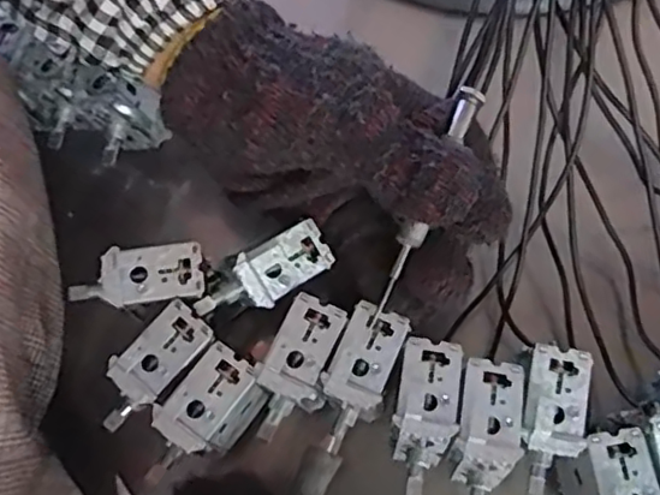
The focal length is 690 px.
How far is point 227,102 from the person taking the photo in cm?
25.6

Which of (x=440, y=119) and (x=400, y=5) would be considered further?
(x=400, y=5)

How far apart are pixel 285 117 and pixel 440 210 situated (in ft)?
0.213

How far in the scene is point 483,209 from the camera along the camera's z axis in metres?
0.243

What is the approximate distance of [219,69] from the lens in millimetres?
257

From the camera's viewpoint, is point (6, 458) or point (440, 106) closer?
point (6, 458)

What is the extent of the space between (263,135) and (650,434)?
0.177 metres

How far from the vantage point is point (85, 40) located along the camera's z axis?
276mm

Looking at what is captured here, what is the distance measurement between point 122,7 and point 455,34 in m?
0.188

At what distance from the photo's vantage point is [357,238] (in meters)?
0.277

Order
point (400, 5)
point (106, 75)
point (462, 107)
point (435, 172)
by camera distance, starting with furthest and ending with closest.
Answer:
1. point (400, 5)
2. point (106, 75)
3. point (462, 107)
4. point (435, 172)

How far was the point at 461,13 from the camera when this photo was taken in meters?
0.372

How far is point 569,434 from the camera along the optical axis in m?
0.243

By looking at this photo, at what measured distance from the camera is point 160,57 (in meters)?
0.273

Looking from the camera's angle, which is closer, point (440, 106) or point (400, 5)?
point (440, 106)

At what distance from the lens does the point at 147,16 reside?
26.6 cm

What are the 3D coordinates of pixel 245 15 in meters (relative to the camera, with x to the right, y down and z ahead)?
(-0.032, -0.089, 0.265)

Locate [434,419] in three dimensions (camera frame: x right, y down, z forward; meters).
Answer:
(0.038, 0.062, 0.244)

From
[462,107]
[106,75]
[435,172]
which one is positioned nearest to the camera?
[435,172]

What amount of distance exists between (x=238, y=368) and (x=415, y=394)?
68mm

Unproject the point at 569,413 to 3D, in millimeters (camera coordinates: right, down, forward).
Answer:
(88, 61, 246)

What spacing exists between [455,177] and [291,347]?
0.292 ft

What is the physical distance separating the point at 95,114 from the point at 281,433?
165 millimetres
